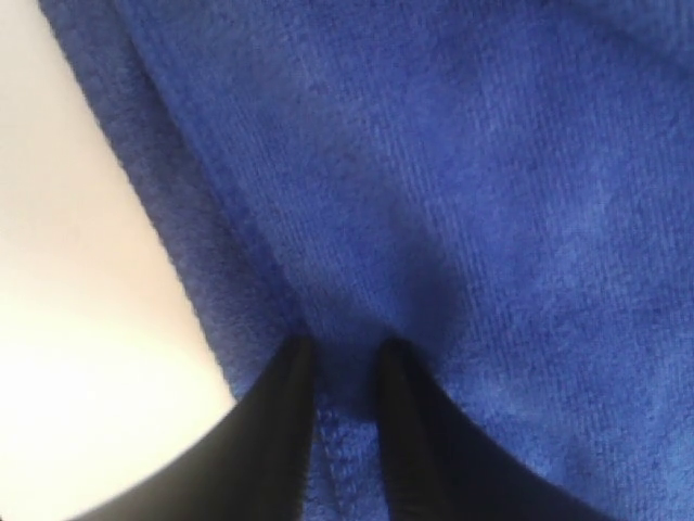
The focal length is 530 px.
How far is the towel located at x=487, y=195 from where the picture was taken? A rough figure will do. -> 4 inches
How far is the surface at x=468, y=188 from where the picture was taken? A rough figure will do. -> 4 inches
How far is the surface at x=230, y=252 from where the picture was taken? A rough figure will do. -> 4 inches
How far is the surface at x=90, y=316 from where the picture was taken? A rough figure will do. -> 5 inches
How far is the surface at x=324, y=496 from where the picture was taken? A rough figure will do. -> 5 inches
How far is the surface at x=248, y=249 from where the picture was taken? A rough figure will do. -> 4 inches
